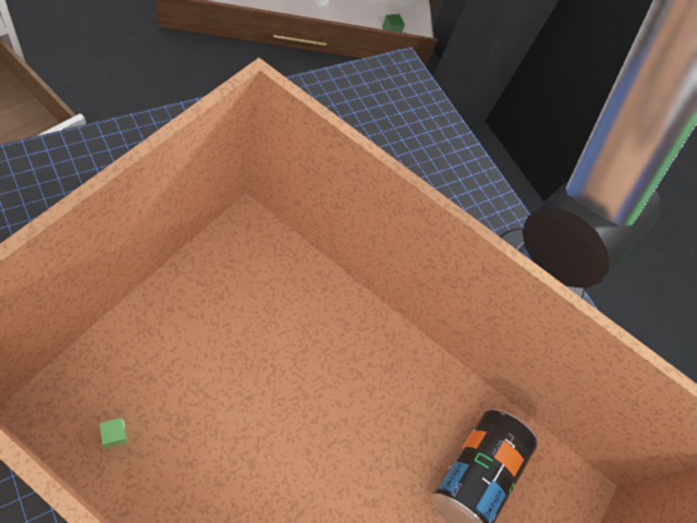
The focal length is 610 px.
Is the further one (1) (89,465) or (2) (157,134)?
(1) (89,465)

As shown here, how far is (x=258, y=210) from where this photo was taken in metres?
0.780

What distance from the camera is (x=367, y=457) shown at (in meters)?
0.663

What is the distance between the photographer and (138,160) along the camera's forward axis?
0.525 metres

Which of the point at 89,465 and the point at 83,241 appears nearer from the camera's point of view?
the point at 83,241

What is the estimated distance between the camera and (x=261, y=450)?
0.643m

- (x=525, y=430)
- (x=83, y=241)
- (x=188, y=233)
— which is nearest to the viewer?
(x=83, y=241)

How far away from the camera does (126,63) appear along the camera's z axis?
1757 mm

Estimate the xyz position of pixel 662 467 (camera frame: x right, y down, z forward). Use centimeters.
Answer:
(32.8, 21.5, 63.2)

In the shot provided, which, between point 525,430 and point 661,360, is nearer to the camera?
point 661,360

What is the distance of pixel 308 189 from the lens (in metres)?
0.691

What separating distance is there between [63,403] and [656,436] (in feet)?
1.970

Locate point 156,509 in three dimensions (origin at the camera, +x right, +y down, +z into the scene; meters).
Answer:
(-0.189, 0.244, 0.596)

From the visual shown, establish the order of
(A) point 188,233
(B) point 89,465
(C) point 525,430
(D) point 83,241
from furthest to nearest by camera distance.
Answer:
(A) point 188,233 → (C) point 525,430 → (B) point 89,465 → (D) point 83,241

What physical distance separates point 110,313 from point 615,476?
605mm

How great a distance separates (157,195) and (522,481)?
1.659 ft

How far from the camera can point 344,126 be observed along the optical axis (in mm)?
591

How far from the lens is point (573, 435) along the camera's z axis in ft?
2.280

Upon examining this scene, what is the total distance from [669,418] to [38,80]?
3.818 feet

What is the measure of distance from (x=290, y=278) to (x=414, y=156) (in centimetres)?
27.9

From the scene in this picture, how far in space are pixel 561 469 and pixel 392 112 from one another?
0.542 m

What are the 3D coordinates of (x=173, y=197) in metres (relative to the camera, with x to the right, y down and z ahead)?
(-0.181, -0.066, 0.627)

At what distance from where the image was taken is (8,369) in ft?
1.882
